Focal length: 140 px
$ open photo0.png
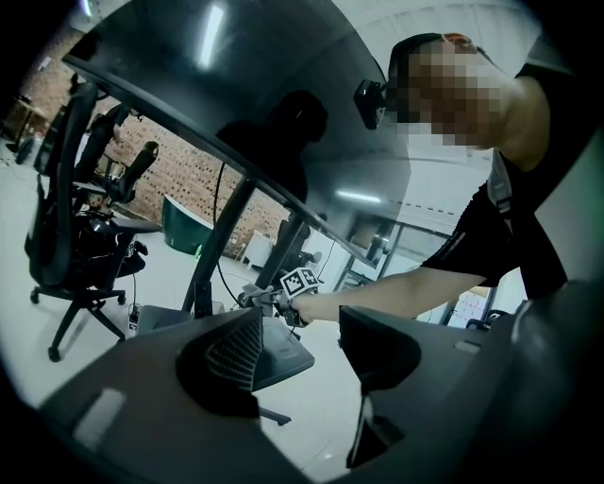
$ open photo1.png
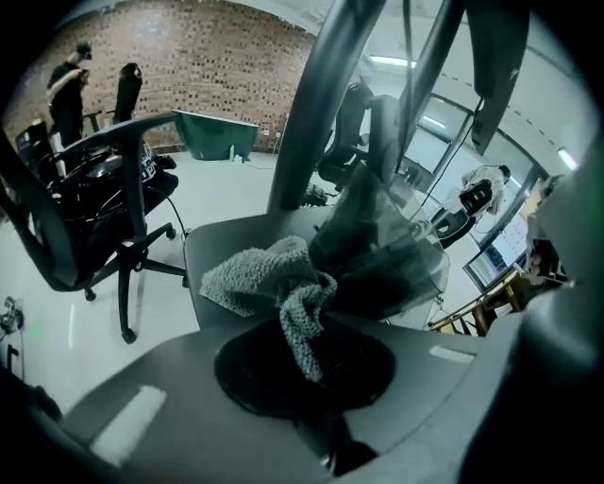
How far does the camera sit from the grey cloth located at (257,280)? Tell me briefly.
It's about 92 mm away.
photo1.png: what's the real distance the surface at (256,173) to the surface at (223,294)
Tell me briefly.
About 1966 mm apart.
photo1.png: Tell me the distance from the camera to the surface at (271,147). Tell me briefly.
The depth is 2525 mm.
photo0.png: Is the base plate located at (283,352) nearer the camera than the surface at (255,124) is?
No.
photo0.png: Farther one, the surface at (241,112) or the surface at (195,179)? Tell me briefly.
The surface at (195,179) is more distant.
